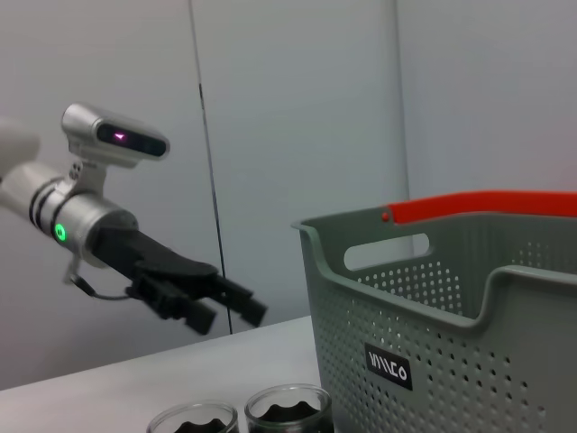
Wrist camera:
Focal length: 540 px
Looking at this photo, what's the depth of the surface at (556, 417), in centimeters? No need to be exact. 27
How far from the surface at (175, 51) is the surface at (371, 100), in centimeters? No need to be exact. 32
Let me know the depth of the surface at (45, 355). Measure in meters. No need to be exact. 0.84
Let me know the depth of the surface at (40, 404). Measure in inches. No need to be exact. 25
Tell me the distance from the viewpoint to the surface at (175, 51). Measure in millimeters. 826
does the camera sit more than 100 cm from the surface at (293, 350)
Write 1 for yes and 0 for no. 0
